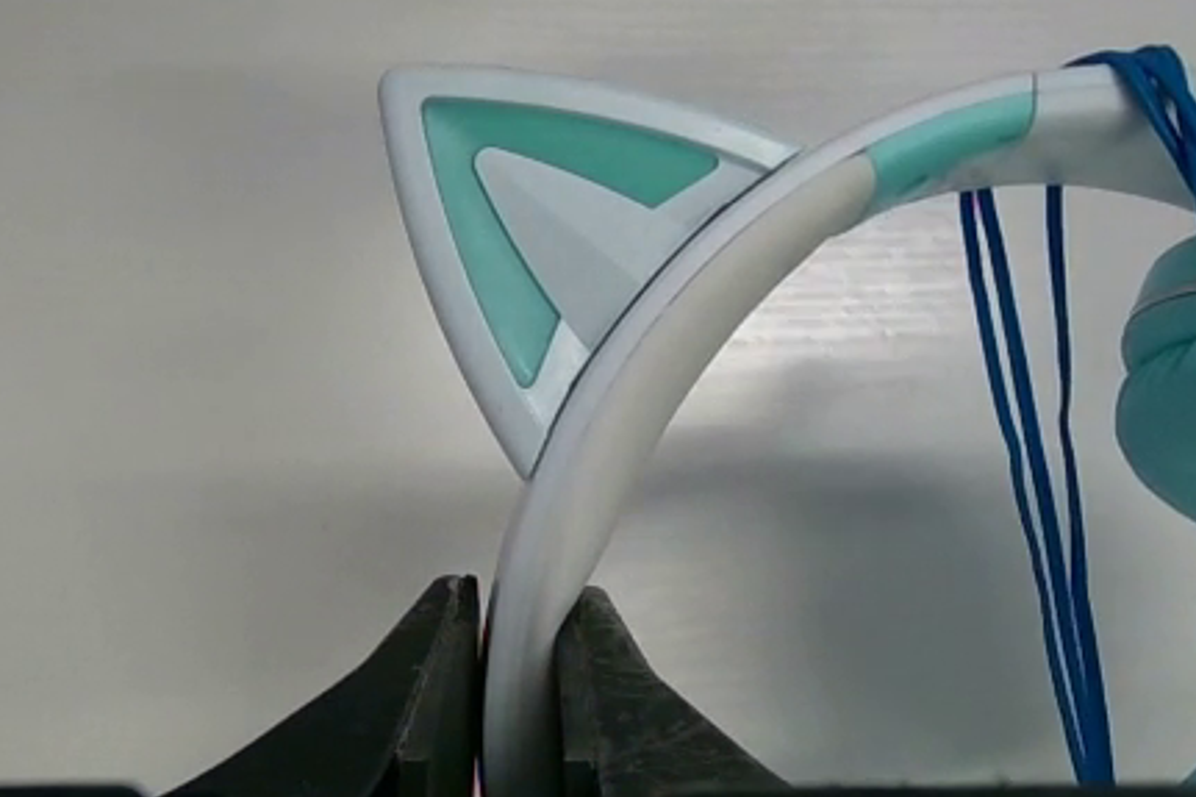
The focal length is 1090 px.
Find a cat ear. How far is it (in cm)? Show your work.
Location: (514, 193)
Edge pixels: (381, 87), (636, 296)
Span in the image = sqrt((636 - 381)^2 + (296 - 87)^2) = 330 px
Actual span ≈ 4.1 cm
Distance = focal length * actual span / span in the image = 1090 * 4.1 / 330 = 13.5 cm
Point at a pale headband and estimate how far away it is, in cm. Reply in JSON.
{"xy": [625, 401], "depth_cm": 12.6}
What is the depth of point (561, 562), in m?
0.125
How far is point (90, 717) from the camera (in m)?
0.234
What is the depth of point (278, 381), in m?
0.245
